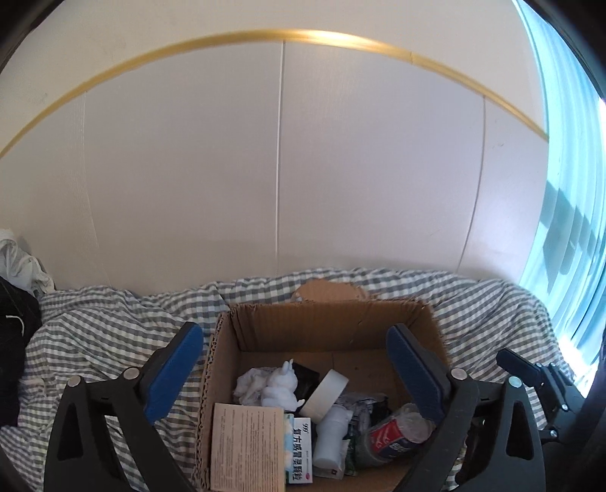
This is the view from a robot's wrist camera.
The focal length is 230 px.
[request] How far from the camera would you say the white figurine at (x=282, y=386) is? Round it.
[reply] 26 cm or so.
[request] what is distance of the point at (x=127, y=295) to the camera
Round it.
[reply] It's roughly 37 cm from the lens.
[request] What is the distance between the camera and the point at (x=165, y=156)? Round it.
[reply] About 31 cm from the camera.
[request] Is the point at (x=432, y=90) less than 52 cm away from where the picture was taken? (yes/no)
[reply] yes
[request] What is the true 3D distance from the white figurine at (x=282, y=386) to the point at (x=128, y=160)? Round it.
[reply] Looks like 43 cm.
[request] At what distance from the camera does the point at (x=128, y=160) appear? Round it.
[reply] I'd estimate 30 cm.
